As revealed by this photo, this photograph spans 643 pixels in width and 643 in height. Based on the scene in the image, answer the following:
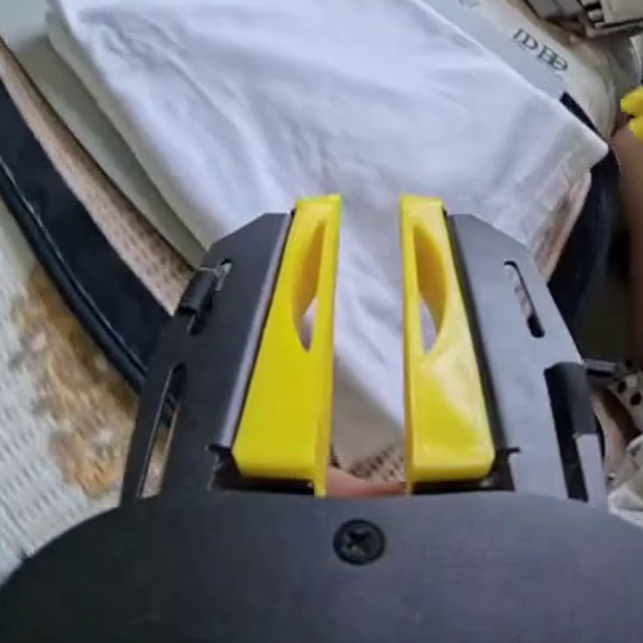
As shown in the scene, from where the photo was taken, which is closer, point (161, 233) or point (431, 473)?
point (431, 473)

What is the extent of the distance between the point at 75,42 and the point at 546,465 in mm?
449

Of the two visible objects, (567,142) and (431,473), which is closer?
(431,473)

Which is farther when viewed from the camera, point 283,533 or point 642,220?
point 642,220

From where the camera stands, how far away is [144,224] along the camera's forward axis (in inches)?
12.41

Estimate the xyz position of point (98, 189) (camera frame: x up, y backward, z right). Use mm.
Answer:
(91, -313, -172)

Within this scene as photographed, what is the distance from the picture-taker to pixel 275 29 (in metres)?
0.405

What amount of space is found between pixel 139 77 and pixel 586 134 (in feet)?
1.517

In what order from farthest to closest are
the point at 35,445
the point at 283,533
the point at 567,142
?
the point at 567,142 > the point at 35,445 > the point at 283,533

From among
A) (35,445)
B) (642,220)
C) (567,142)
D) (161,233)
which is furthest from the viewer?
(642,220)

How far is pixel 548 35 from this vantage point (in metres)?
0.676

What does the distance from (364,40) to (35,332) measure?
0.435 metres

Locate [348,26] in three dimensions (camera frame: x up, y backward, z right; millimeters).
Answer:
(333, -439, 26)

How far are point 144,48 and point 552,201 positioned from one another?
43.3cm

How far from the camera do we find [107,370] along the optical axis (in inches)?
11.13

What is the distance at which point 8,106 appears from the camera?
308 millimetres

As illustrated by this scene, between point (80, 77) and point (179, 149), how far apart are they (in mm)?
127

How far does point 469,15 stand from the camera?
54.9cm

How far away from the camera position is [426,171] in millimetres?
390

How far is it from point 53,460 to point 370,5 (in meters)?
0.574

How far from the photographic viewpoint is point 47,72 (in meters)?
0.324

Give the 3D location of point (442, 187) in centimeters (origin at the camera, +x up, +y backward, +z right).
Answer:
(12.0, -38.9, 11.1)

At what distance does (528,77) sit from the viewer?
51.5cm
